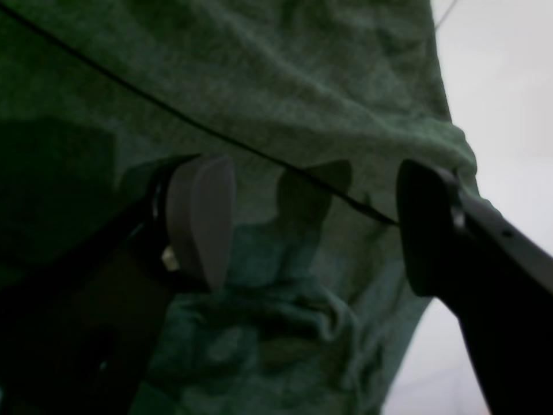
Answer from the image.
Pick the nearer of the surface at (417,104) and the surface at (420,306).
Of the surface at (420,306) and the surface at (417,104), the one nearer the lens is the surface at (417,104).
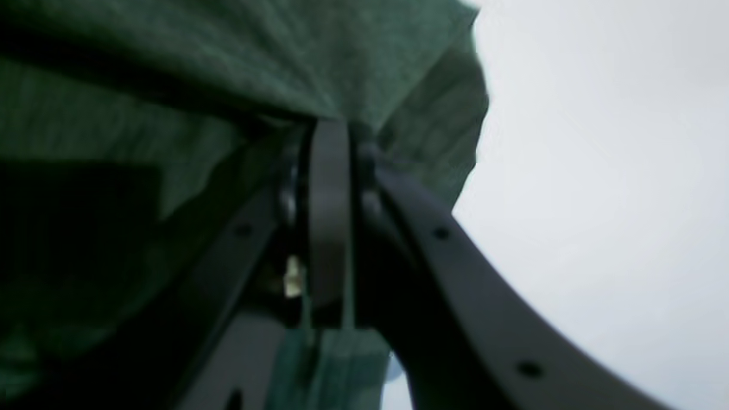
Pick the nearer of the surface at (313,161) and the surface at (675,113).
Of the surface at (675,113) and the surface at (313,161), the one nearer the lens is the surface at (313,161).
